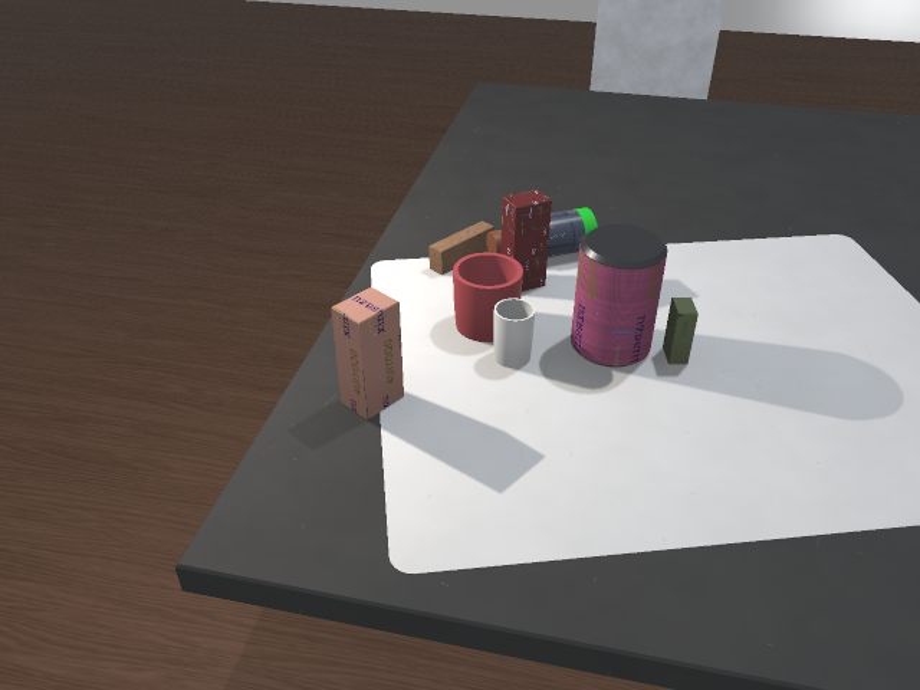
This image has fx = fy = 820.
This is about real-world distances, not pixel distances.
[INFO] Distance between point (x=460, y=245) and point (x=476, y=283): 3in
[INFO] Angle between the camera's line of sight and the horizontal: 36 degrees
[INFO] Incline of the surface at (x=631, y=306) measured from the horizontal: 90 degrees
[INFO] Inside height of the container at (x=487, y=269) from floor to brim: 2in
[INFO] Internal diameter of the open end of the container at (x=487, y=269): 2in
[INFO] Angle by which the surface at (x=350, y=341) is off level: 90 degrees
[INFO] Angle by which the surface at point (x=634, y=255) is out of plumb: 88 degrees
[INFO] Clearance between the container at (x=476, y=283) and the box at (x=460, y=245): 3in
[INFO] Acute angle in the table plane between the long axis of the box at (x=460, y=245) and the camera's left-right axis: 45 degrees
